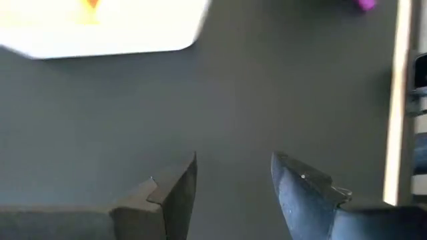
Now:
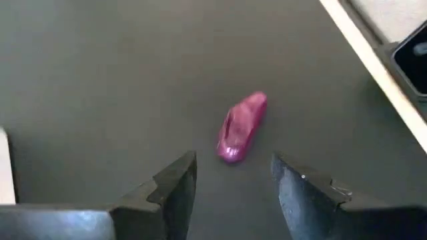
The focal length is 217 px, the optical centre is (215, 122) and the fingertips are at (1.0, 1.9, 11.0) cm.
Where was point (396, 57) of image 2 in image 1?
[417, 62]
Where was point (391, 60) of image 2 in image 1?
[413, 63]
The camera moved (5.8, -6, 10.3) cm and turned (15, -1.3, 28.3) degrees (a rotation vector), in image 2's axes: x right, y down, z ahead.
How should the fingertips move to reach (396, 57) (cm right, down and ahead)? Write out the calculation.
In image 1: (417, 62)
Lens distortion: small, but the point shifts too little to triangulate reliably
Depth ≈ 16.3 cm
Right of the camera ≈ 13.8 cm
Down from the camera ≈ -4.9 cm
From the fingertips = (right, down, depth) - fingertips = (13.8, -4.9, 16.3) - (1.0, 1.9, 11.0) = (12.8, -6.8, 5.3) cm
Would the fingertips close on that exact spot? no
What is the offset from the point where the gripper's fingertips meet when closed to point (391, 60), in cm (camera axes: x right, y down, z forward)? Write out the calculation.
In image 1: (413, 63)
Lens distortion: small, but the point shifts too little to triangulate reliably
Depth ≈ 16.6 cm
Right of the camera ≈ 13.7 cm
Down from the camera ≈ -4.8 cm
From the fingertips = (right, down, depth) - fingertips = (13.7, -4.8, 16.6) - (1.0, 1.9, 11.0) = (12.7, -6.7, 5.6) cm
Would the fingertips close on that exact spot? no
